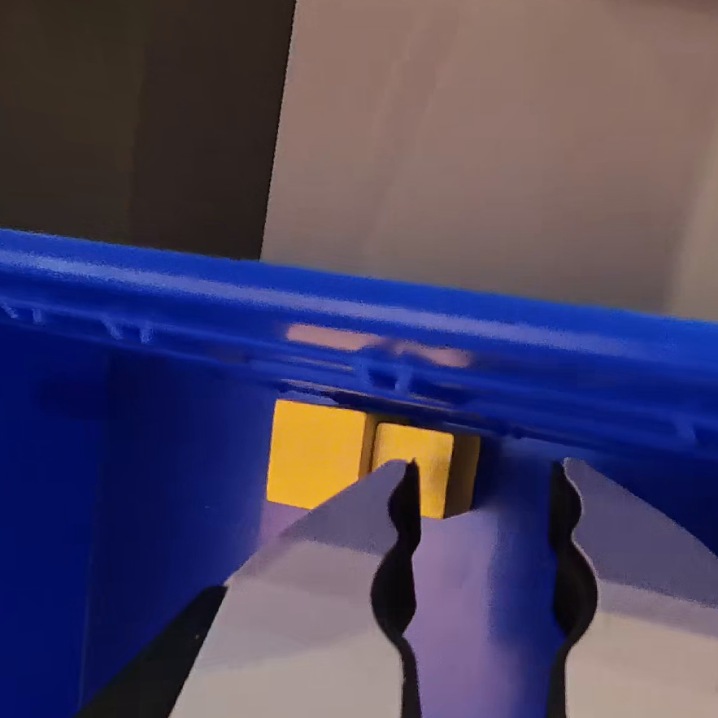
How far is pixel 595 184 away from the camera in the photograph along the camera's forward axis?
6.41 inches

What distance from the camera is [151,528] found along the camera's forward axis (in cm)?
21.4

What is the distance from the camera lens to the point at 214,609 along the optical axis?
0.088m

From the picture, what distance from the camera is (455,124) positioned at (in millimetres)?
182

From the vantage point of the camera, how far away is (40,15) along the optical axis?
0.823 feet

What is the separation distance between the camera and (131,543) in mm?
217

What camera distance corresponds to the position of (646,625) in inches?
2.93

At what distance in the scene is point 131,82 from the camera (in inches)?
9.17
